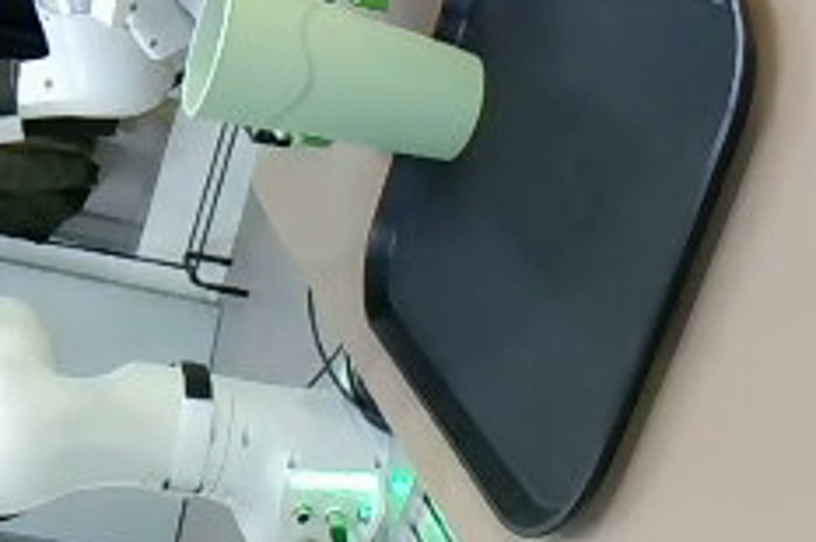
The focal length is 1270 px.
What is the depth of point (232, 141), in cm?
452.1
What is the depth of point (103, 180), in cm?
444.4
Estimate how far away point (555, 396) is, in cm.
57.7
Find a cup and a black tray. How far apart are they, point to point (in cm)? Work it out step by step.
Cup: at (302, 64), depth ≈ 66.8 cm
Black tray: at (534, 257), depth ≈ 62.2 cm
Offset across the image ≈ 15.8 cm
Depth offset = 66.8 - 62.2 = 4.6 cm
Straight-line distance = √(offset across the image² + depth offset²) = √(15.8² + 4.6²) = 16.5 cm
